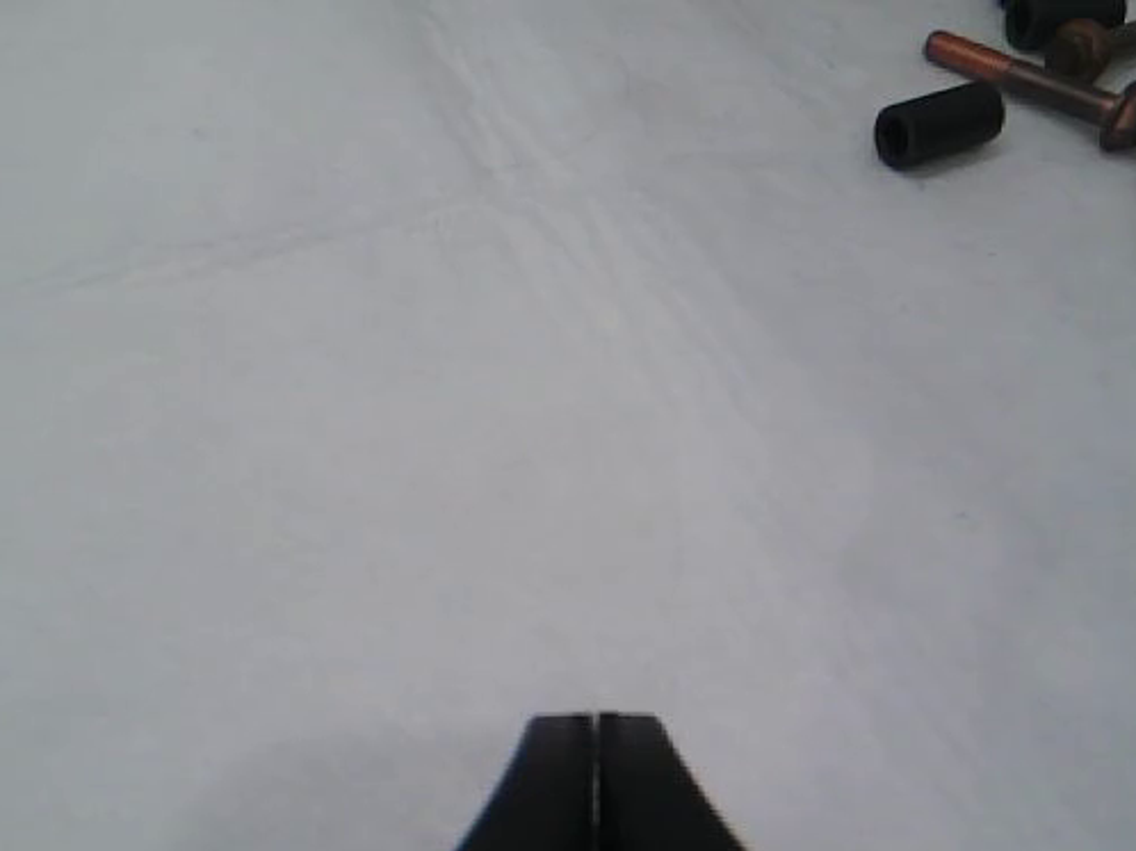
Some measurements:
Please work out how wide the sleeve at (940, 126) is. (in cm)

1.9 centimeters

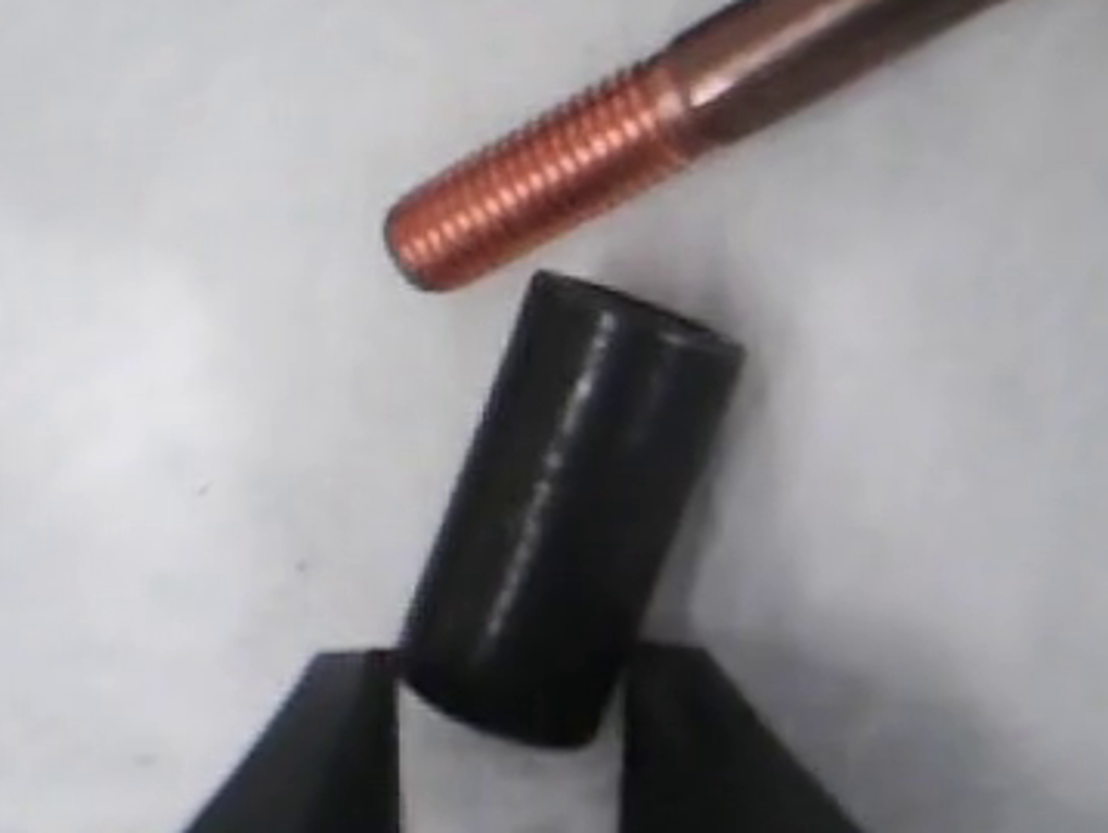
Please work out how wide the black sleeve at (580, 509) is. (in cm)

1.8 centimeters

